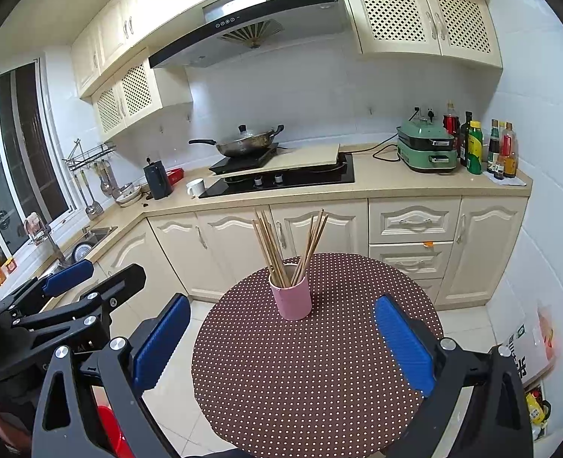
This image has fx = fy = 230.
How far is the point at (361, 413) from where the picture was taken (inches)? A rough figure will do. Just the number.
11
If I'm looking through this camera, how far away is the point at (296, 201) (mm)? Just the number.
905
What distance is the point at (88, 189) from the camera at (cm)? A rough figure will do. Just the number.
122
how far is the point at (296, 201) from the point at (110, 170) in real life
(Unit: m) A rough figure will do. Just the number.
1.51
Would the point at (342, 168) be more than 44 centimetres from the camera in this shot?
yes
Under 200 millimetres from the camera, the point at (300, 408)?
no
